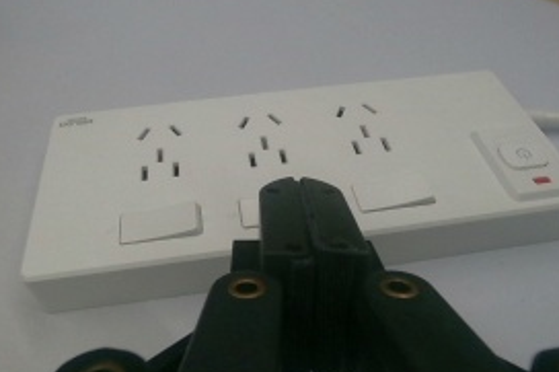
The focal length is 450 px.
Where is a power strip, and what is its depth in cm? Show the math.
Position in the image: (449, 171)
Edges: (34, 217), (554, 148)
Apparent size = √((554 − 34)² + (217 − 148)²) = 525 px
Actual size ≈ 21.5 cm
Depth = focal length × actual size ÷ apparent size = 450 × 21.5 ÷ 525 = 18.4 cm
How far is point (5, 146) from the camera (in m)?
0.231
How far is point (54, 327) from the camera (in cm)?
16.8
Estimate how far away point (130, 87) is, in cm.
26.0
